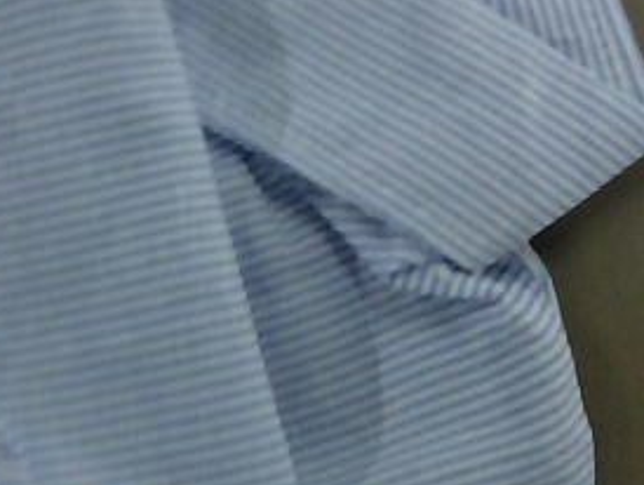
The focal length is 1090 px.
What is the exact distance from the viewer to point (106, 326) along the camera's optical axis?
0.664 feet

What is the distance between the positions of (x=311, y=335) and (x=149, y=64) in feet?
0.194

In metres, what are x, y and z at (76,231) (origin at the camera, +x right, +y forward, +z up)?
(-0.045, 0.205, 0.002)

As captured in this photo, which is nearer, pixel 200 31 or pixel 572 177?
pixel 572 177

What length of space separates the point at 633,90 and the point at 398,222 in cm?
5.3

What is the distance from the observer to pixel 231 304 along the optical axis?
0.657ft

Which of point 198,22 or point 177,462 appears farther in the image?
point 198,22

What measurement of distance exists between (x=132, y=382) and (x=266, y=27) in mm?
75

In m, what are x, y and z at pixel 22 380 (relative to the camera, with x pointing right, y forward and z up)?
(-0.054, 0.201, -0.025)

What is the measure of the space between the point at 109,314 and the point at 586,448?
9.1 cm

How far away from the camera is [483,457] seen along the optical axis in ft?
0.643

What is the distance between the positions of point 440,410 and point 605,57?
2.96 inches

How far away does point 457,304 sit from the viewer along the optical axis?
19.9 cm

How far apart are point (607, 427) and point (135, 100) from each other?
0.354 feet

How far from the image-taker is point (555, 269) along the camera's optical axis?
0.683ft

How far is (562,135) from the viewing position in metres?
0.198

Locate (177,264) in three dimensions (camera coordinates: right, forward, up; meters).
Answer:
(-0.026, 0.202, -0.004)

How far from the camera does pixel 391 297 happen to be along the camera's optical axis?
204 millimetres

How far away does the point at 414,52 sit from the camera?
0.213m

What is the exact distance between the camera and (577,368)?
0.206m
